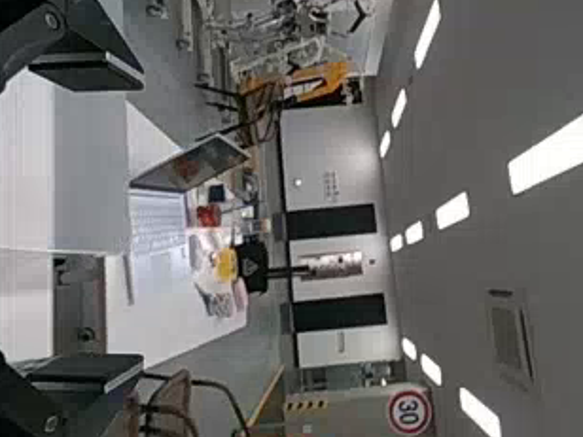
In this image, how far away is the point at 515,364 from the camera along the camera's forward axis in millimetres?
3301

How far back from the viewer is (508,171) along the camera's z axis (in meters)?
3.235

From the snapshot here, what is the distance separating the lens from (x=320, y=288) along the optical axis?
26.402 ft

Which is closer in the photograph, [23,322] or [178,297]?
[23,322]

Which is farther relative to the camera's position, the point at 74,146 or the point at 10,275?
the point at 74,146

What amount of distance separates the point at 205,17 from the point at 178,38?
59.6 cm

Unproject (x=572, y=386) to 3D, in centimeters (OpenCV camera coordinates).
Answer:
(186.4, 112.3, 252.9)

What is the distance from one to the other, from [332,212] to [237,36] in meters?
4.590

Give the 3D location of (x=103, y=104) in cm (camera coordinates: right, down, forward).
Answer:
(-22.0, -13.4, 50.6)

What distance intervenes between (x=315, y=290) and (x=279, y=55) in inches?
186.71

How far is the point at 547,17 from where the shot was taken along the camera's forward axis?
2.590m

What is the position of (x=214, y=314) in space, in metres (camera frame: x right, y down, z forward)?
(-0.253, 0.325, 1.412)

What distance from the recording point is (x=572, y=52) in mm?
2347

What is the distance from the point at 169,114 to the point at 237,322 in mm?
2108

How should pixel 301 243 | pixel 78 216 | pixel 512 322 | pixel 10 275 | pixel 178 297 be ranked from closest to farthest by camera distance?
pixel 10 275 < pixel 78 216 < pixel 178 297 < pixel 512 322 < pixel 301 243

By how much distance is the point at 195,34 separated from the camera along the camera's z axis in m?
4.030

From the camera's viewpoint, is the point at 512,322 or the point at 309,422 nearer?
the point at 512,322

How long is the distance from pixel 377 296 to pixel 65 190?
784.0 cm

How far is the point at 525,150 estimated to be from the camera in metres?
2.954

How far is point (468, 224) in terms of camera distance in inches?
163.60

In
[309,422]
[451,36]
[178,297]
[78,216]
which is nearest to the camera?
[78,216]

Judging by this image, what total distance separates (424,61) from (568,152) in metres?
3.217

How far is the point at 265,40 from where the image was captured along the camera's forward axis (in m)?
4.244
